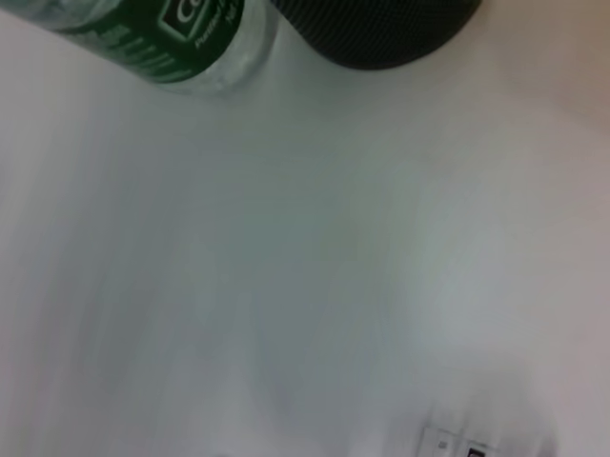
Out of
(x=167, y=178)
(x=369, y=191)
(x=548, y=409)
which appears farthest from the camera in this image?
(x=167, y=178)

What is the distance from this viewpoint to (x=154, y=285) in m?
0.243

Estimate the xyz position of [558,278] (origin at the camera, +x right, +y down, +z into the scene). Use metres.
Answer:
(0.082, 0.016, 0.194)

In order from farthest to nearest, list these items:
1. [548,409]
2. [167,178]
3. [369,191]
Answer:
[167,178], [369,191], [548,409]

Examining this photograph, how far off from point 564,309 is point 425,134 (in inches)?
3.01

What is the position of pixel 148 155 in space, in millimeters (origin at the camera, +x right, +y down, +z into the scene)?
(-70, -32, 248)

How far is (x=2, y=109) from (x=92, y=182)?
64 mm

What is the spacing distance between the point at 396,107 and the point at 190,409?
0.475 ft

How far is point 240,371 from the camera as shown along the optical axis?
0.750 feet

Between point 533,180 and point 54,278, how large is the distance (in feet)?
0.667

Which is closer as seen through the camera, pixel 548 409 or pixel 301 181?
pixel 548 409

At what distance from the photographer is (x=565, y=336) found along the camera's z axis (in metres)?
0.192

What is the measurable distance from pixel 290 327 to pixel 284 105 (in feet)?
0.288

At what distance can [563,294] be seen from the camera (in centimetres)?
19.3

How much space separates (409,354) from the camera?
20.8cm

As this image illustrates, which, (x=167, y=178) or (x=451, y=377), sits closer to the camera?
(x=451, y=377)

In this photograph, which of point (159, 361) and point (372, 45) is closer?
point (372, 45)

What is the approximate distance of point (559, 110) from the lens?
197mm

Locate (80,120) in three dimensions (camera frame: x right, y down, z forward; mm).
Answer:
(-103, -49, 260)

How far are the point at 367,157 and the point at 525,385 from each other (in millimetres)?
97

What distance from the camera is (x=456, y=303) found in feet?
0.669

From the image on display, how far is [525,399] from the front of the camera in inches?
7.68

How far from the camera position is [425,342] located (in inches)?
8.13
